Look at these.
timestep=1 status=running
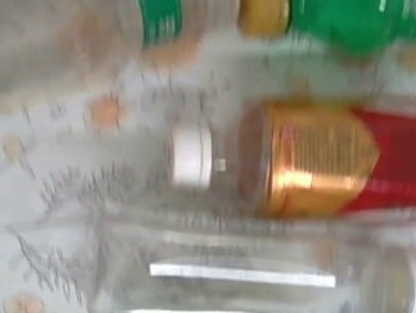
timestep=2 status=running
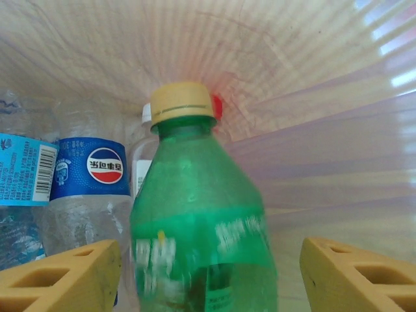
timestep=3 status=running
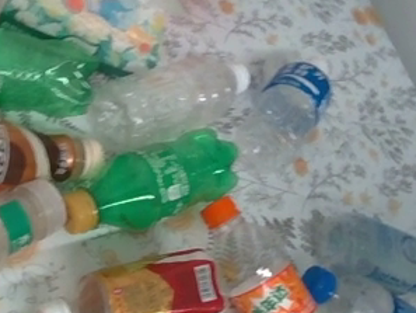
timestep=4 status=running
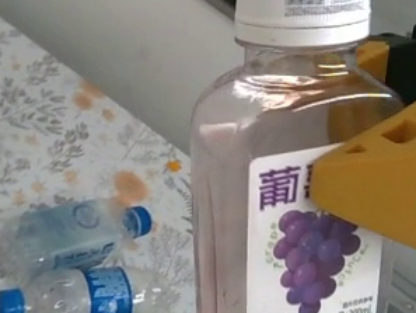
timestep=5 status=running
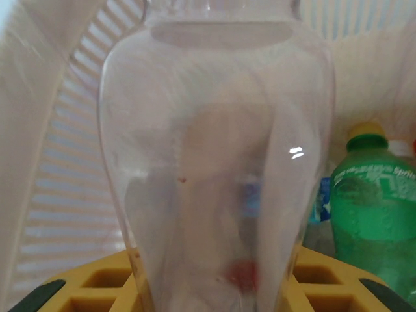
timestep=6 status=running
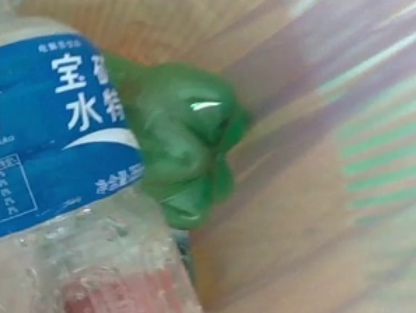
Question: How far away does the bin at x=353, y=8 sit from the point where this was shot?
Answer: 0.164 m

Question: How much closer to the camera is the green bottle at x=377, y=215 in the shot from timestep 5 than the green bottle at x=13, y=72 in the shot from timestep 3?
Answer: 0.218 m

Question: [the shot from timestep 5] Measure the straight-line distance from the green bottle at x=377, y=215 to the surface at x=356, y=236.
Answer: 0.019 m

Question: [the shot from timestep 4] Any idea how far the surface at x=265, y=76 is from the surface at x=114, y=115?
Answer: 0.581 m

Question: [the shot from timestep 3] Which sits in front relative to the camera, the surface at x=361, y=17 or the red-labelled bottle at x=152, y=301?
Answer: the red-labelled bottle at x=152, y=301

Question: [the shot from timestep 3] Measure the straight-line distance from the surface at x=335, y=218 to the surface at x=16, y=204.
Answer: 0.358 m

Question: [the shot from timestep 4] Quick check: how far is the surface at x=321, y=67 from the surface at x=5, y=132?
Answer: 0.506 m

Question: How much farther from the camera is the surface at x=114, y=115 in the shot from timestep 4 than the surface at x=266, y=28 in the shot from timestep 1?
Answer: 0.472 m

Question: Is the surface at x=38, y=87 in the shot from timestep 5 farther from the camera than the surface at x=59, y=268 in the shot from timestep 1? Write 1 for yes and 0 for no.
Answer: 0

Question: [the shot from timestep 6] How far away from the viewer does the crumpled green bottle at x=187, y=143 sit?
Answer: 0.199 m

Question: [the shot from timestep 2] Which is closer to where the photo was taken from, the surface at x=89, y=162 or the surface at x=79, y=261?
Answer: the surface at x=79, y=261

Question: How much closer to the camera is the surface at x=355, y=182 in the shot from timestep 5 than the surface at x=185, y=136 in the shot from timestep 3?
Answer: 0.282 m

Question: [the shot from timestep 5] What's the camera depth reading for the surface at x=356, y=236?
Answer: 0.167 m

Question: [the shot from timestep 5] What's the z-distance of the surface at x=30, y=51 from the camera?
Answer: 0.086 m

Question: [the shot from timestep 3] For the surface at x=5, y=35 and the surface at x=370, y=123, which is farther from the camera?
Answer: the surface at x=370, y=123

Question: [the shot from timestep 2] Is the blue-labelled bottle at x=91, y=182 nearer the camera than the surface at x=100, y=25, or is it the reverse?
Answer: the surface at x=100, y=25

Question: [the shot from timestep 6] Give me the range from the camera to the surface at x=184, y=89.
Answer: 0.202 m

